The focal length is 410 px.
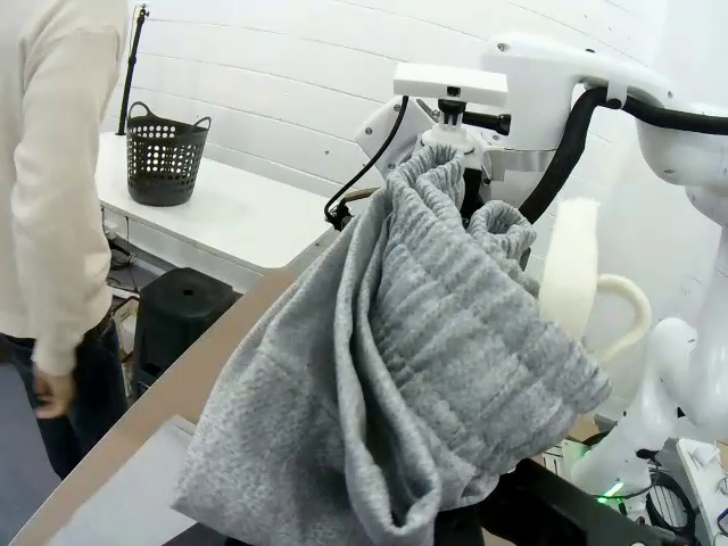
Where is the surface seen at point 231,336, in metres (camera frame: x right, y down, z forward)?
(-0.214, 0.092, 0.643)

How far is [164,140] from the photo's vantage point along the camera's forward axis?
88.8cm

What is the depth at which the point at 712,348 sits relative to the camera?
0.506 m

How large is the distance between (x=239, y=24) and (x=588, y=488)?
2.066 metres

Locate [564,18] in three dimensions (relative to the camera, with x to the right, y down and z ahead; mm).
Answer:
(818, -1055, 1286)

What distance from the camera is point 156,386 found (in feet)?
1.627

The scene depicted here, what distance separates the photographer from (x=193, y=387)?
0.519m

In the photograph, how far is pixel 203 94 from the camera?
5.613 feet

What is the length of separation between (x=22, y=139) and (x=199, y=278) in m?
0.980

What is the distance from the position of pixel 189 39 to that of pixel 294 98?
0.653 m

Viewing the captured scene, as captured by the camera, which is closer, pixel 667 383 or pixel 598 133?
pixel 667 383

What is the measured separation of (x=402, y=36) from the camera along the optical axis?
146.8cm

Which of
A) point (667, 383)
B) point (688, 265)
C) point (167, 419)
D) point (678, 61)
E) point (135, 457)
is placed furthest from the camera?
point (688, 265)

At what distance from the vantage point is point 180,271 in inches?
50.09

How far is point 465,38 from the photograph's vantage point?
4.682 ft

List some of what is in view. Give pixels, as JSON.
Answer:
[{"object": "pants", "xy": [421, 352]}]

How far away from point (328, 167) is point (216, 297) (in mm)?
786

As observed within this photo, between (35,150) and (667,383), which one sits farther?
(667,383)
